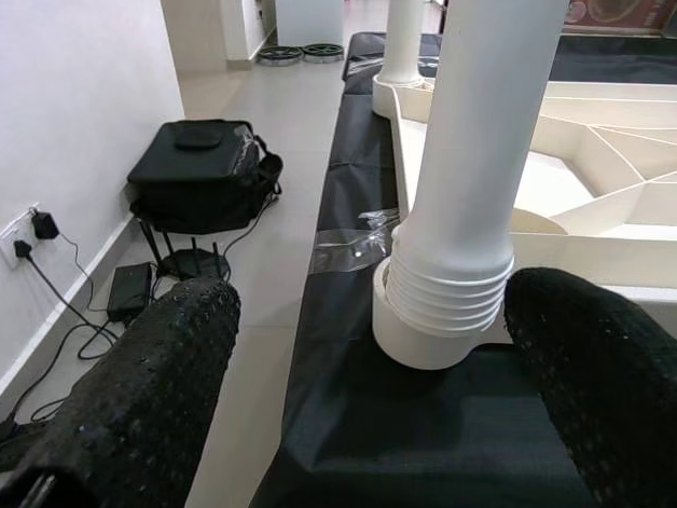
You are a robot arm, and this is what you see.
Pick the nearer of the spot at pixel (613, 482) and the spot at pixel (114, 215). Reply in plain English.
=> The spot at pixel (613, 482), I think.
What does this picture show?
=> Two black gripper fingers are on either side of a white plastic leg on an upturned piece of furniture, with a black bag and cables on the floor to the left.
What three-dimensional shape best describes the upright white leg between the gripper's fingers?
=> Cylinder
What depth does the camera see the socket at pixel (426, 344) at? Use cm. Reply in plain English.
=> I'd estimate 20.0 cm.
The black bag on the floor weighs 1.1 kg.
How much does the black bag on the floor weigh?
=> 1.1 kg
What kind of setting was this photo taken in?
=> It was taken indoors, in a room with pale floor tiles and white walls.
